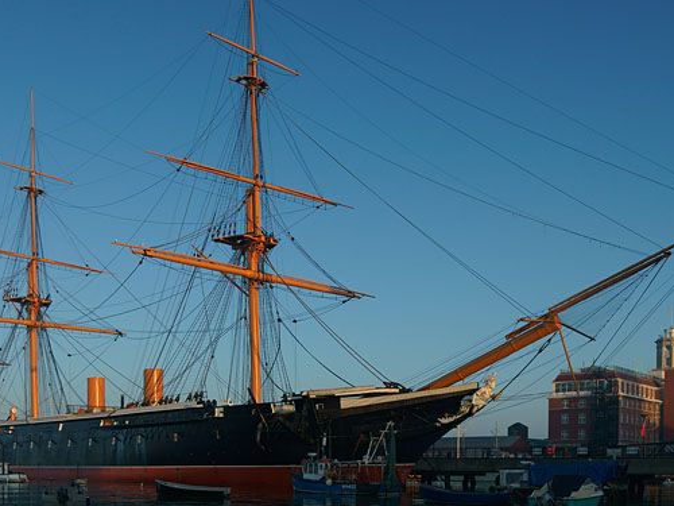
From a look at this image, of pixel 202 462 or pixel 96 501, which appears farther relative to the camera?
pixel 202 462

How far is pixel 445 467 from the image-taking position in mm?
65537

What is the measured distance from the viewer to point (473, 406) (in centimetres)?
5363

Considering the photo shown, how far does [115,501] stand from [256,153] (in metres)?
26.8

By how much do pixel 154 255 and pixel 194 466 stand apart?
13749 mm

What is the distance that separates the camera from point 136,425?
204ft

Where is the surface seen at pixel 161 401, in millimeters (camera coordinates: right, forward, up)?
(-13206, 68295, -11202)

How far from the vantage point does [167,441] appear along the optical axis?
194 ft

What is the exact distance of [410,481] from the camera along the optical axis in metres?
60.9

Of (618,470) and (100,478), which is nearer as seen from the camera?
(618,470)

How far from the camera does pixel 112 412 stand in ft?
217

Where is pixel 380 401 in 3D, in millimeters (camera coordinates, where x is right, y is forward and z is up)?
(2447, 53338, -8522)

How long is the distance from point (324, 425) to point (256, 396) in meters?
6.94

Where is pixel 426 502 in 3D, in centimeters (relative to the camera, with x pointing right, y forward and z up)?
(442, 4688, -1252)

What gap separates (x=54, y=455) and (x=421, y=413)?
32872mm

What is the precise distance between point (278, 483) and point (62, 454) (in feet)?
79.5

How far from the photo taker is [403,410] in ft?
178

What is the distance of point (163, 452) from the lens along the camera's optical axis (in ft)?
195

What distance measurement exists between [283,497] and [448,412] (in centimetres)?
1070

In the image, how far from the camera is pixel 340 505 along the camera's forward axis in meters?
43.4

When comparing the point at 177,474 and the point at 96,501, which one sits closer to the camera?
the point at 96,501
